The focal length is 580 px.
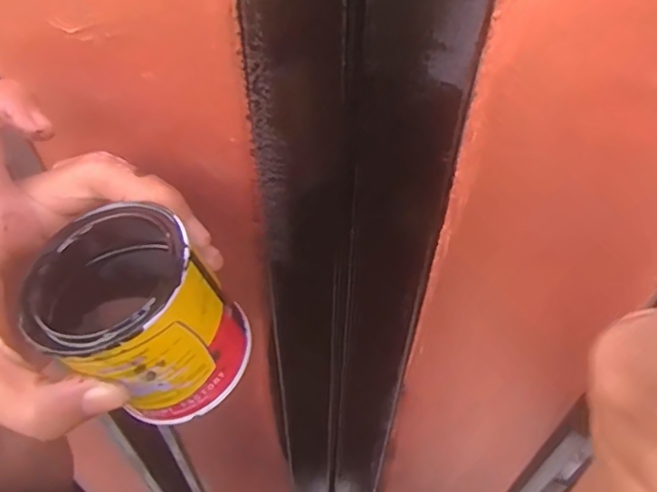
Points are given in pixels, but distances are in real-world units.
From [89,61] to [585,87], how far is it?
16.3 cm

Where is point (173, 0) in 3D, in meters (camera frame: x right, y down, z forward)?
(-0.048, -0.076, 0.178)

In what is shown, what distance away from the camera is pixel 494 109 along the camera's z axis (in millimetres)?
179

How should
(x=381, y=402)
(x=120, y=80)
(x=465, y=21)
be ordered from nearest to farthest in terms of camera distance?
(x=465, y=21)
(x=120, y=80)
(x=381, y=402)

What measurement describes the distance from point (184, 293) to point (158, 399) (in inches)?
1.79

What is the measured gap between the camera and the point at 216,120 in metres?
0.211

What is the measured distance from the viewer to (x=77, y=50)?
199 millimetres

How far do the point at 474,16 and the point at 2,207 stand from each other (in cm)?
16.7

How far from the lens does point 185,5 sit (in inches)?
6.97

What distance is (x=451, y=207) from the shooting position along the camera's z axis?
214mm

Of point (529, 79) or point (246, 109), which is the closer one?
point (529, 79)

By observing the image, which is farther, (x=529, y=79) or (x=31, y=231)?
(x=31, y=231)

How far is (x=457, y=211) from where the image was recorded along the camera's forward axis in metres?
0.215

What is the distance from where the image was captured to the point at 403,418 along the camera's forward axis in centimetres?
36.0

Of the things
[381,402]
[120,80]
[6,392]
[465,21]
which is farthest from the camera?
[381,402]

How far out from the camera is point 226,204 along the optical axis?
246mm

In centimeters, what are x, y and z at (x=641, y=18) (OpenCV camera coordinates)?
(8.1, -5.9, 14.9)

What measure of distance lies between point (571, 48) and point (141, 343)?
149 millimetres

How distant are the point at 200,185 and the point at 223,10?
8.4cm

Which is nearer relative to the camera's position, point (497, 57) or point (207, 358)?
point (497, 57)

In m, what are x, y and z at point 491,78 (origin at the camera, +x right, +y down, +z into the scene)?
(0.048, -0.050, 0.171)

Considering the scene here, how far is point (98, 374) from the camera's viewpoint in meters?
0.178
